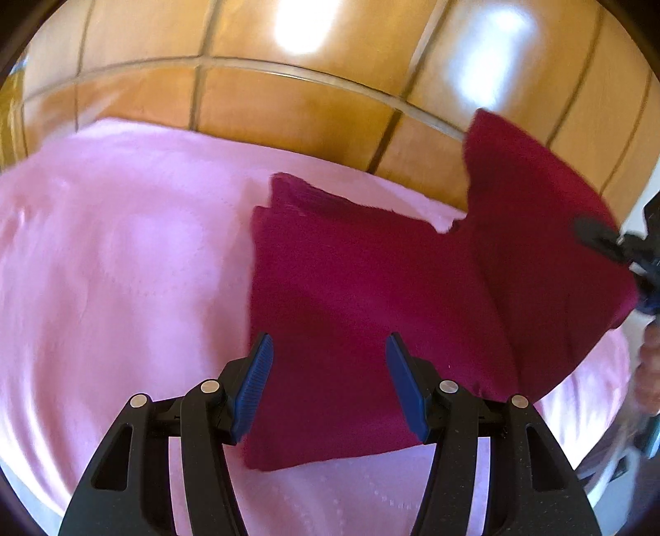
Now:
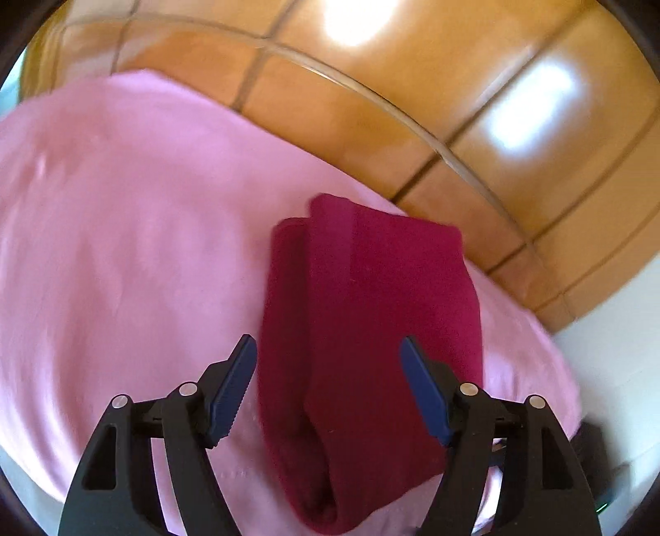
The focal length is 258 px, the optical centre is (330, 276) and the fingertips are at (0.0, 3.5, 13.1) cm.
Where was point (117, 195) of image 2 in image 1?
[85, 223]
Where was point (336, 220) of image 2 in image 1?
[296, 203]
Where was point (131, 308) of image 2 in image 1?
[97, 309]
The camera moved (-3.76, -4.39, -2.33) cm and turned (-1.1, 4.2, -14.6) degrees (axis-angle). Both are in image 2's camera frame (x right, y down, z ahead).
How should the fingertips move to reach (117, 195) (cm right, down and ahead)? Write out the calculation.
Same point in image 1: (85, 223)
Lens distortion: too large to triangulate
Depth by eye ≈ 16.9 cm
Right of the camera ≈ -19.9 cm
Down from the camera ≈ -7.6 cm
Offset = (right, down, depth) - fingertips = (-19.9, -7.6, 16.9) - (0.0, 3.5, 13.1) = (-19.9, -11.1, 3.8) cm
Between the fingers? no
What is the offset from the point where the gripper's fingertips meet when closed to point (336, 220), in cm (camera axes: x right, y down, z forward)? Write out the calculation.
Same point in image 1: (296, 203)
Lens distortion: too large to triangulate
Depth by eye ≈ 26.0 cm
Right of the camera = (x - centre x) · depth / focal length = (336 - 330) · 26.0 / 258 = 0.6 cm
Down from the camera = (y - centre y) · depth / focal length = (220 - 276) · 26.0 / 258 = -5.6 cm
Offset = (right, down, depth) - fingertips = (0.6, -5.6, 26.0) - (0.0, 3.5, 13.1) = (0.6, -9.1, 12.9) cm
Between the fingers? no
